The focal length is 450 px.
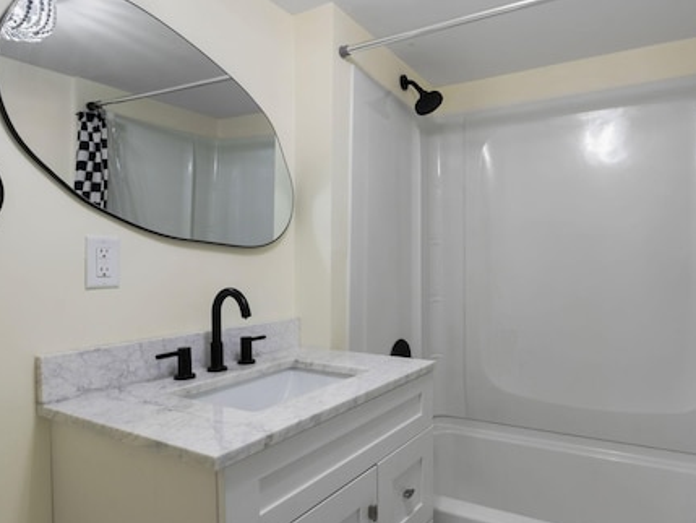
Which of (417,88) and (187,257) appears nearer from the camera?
(187,257)

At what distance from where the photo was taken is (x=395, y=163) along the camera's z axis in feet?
7.11

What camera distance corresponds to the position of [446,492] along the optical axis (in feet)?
6.87

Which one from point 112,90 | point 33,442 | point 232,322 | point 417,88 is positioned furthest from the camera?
point 417,88

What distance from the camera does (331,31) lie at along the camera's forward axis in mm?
1741

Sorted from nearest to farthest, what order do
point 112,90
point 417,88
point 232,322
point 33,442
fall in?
point 33,442 → point 112,90 → point 232,322 → point 417,88

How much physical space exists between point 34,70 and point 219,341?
783mm

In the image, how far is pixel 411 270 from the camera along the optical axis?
2.33 m

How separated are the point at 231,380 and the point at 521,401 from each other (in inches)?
58.2

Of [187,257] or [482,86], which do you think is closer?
[187,257]

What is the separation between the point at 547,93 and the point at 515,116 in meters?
0.18

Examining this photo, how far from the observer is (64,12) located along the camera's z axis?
3.96 ft

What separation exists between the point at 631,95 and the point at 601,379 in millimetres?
1313

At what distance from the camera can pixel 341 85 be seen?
1776mm

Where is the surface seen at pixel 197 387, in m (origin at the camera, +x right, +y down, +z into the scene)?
(-0.38, 0.33, 1.22)

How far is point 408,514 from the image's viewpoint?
126 centimetres

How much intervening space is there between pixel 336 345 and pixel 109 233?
841 millimetres

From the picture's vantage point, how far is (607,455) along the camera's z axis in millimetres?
1827

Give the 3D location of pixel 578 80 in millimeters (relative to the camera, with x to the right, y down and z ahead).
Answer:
(1114, -871, 2060)

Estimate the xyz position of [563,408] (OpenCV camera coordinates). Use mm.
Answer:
(1041, 706, 2000)

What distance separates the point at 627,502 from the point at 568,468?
26 centimetres

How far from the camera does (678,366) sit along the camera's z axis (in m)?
1.76

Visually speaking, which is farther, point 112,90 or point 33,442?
point 112,90
